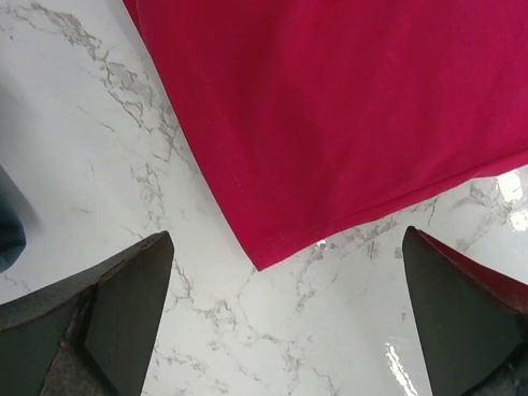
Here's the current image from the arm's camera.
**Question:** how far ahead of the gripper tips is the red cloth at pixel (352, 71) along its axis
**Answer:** 8.4 cm ahead.

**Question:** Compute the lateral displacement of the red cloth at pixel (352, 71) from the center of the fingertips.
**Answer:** Estimate: 3.0 cm to the right.

